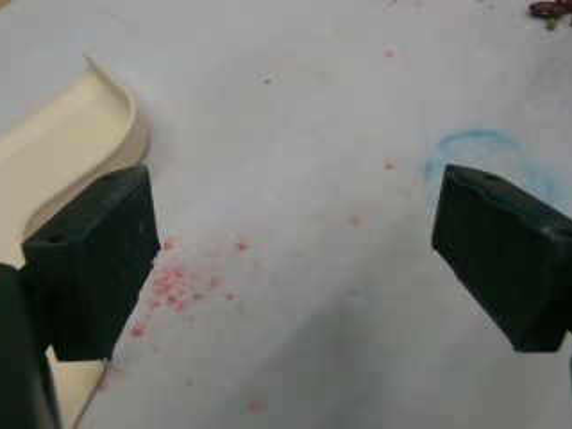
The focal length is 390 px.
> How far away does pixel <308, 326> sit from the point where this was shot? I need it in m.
0.134 m
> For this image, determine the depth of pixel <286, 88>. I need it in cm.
19.9 cm
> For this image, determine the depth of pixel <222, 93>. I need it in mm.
206 mm
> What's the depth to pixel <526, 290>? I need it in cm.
7.7 cm
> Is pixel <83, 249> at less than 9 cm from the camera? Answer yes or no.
yes
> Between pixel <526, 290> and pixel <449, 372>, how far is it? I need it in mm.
54 mm
